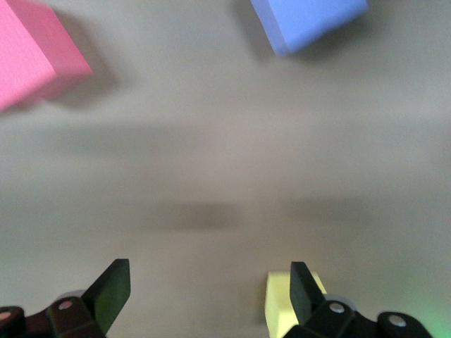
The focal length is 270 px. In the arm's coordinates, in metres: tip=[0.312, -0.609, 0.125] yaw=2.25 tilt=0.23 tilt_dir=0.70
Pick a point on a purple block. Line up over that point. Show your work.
Purple block: pixel (310, 22)
Spot straight below the gripper: (216, 190)
Offset right in the picture ≈ 0.070 m
Offset up in the picture ≈ 0.149 m
Picture right, in the arm's axes = (cos(yaw), sin(yaw)) = (cos(2.25), sin(2.25)) = (-0.628, 0.778)
Picture up, in the arm's axes = (-sin(yaw), cos(yaw)) = (-0.778, -0.628)
Move = offset right · picture right + offset up · picture up = 0.070 · (-0.628, 0.778) + 0.149 · (-0.778, -0.628) = (-0.160, -0.039) m
Target = tip + move = (0.312, -0.609) + (-0.160, -0.039) = (0.152, -0.648) m
Length of the move = √((-0.160)² + (-0.039)²) = 0.165 m
Lined up already (within 0.02 m)? 0.165 ≥ 0.02, so no
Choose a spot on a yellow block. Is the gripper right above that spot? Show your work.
Yellow block: pixel (278, 303)
Spot straight below the gripper: (216, 190)
Offset right in the picture ≈ 0.062 m
Offset up in the picture ≈ -0.109 m
Picture right, in the arm's axes = (cos(yaw), sin(yaw)) = (cos(2.25), sin(2.25)) = (-0.628, 0.778)
Picture up, in the arm's axes = (-sin(yaw), cos(yaw)) = (-0.778, -0.628)
Move = offset right · picture right + offset up · picture up = 0.062 · (-0.628, 0.778) + (-0.109) · (-0.778, -0.628) = (0.046, 0.117) m
Target = tip + move = (0.312, -0.609) + (0.046, 0.117) = (0.358, -0.492) m
Length of the move = √(0.046² + 0.117²) = 0.126 m
Lined up (within 0.02 m)? 0.126 ≥ 0.02, so no
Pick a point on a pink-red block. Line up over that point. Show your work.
Pink-red block: pixel (35, 56)
Spot straight below the gripper: (216, 190)
Offset right in the picture ≈ -0.124 m
Offset up in the picture ≈ 0.131 m
Picture right, in the arm's axes = (cos(yaw), sin(yaw)) = (cos(2.25), sin(2.25)) = (-0.628, 0.778)
Picture up, in the arm's axes = (-sin(yaw), cos(yaw)) = (-0.778, -0.628)
Move = offset right · picture right + offset up · picture up = -0.124 · (-0.628, 0.778) + 0.131 · (-0.778, -0.628) = (-0.024, -0.179) m
Target = tip + move = (0.312, -0.609) + (-0.024, -0.179) = (0.288, -0.788) m
Length of the move = √((-0.024)² + (-0.179)²) = 0.181 m
Lined up already (within 0.02 m)? 0.181 ≥ 0.02, so no
